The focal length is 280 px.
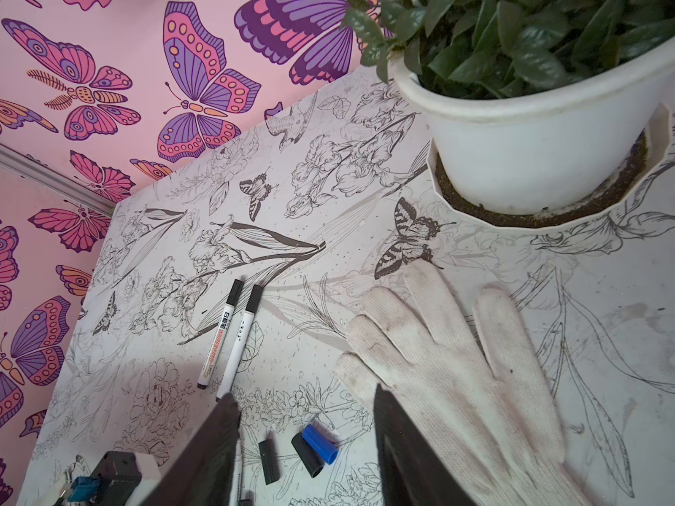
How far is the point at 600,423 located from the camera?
8.12 inches

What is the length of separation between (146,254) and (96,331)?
17.9cm

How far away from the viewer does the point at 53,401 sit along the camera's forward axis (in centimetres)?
51.9

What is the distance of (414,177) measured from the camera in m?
0.33

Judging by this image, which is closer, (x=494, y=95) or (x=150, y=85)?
(x=494, y=95)

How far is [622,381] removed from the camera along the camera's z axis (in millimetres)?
209

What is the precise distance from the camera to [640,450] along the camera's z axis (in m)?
0.20

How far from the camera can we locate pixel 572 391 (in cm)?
21.7

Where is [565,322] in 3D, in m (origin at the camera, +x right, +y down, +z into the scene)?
(0.165, 0.048, 0.232)

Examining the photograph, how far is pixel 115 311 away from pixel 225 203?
0.32 metres

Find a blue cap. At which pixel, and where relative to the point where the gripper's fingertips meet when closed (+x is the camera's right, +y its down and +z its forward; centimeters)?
(320, 443), offset (-0.6, 11.3, 16.7)

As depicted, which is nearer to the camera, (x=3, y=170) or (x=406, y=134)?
(x=406, y=134)

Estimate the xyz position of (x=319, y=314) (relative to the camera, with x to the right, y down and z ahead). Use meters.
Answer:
(-0.022, 0.065, 0.323)

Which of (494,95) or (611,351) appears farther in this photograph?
(611,351)

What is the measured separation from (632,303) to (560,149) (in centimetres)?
11.6

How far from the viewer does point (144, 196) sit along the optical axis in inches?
25.39

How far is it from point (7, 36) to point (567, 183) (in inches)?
29.26

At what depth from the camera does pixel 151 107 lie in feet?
1.63
